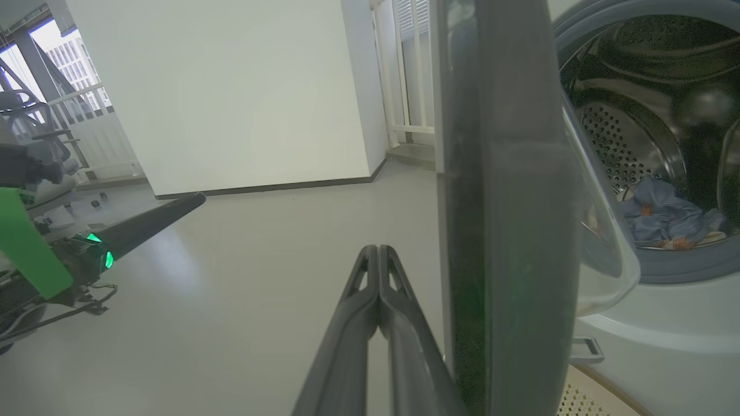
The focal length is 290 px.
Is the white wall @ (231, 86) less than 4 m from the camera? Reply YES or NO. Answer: YES
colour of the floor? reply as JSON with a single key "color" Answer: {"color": "grey"}
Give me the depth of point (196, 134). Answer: 1.84 m
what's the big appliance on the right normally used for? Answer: washing clothes
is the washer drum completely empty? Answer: No, there's some cloth lying in it.
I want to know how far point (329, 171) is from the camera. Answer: 1.96 m
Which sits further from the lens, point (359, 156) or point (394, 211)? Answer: point (359, 156)
